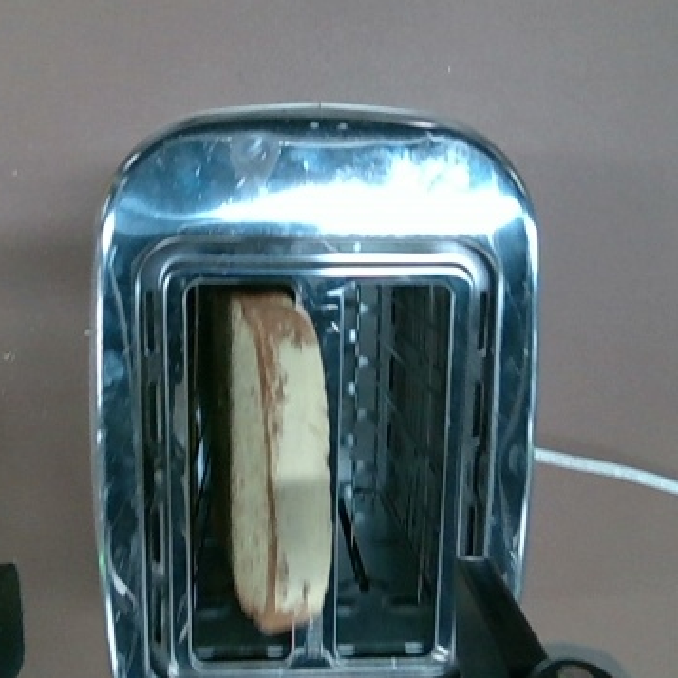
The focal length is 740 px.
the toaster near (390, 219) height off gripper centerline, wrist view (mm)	79 up
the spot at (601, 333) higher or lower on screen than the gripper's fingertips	higher
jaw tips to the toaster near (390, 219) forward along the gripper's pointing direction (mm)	85
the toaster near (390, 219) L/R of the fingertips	right
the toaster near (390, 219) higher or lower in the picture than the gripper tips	higher
